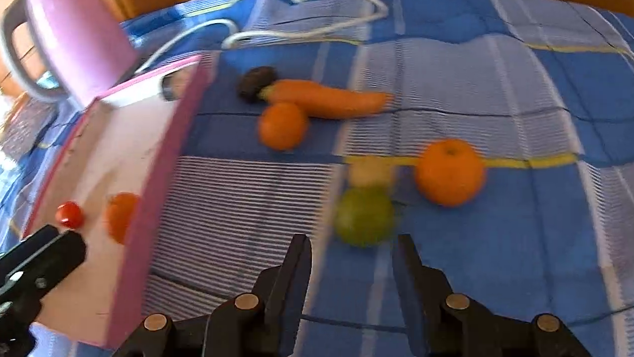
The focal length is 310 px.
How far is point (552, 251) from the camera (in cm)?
14.2
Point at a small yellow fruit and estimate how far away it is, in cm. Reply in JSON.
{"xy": [370, 171], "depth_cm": 18.1}
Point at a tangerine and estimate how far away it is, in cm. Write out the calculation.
Location: (283, 125)
Opposite edges: (271, 148), (293, 103)
Span in the image = sqrt((293 - 271)^2 + (148 - 103)^2) = 50 px
Actual span: about 3.6 cm
Distance = focal length * actual span / span in the image = 310 * 3.6 / 50 = 22.3 cm
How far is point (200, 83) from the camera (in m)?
0.29
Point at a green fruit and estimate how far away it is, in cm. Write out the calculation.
Location: (364, 215)
Opposite edges: (333, 216), (394, 216)
Span in the image = 394 - 333 = 61 px
Actual span: about 3.2 cm
Distance = focal length * actual span / span in the image = 310 * 3.2 / 61 = 16.3 cm
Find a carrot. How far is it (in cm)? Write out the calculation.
Location: (330, 98)
Opposite edges: (323, 119), (329, 86)
Span in the image = sqrt((329 - 323)^2 + (119 - 86)^2) = 34 px
Actual span: about 2.6 cm
Distance = focal length * actual span / span in the image = 310 * 2.6 / 34 = 23.7 cm
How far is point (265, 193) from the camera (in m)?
0.20
